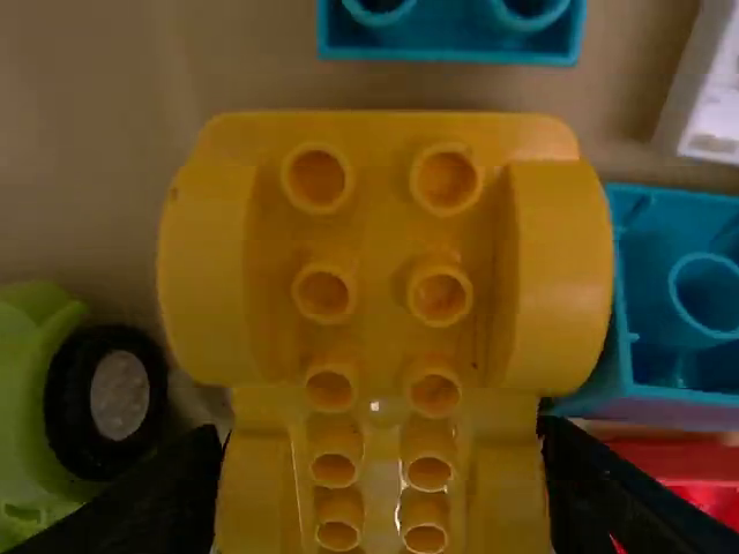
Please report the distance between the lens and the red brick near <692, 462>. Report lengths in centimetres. 8.9
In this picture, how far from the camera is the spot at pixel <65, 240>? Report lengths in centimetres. 9.2
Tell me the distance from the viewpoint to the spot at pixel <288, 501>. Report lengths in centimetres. 7.4
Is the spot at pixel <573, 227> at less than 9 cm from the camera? Yes
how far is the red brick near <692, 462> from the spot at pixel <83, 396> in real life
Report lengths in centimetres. 11.5
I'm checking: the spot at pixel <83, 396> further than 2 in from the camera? Yes
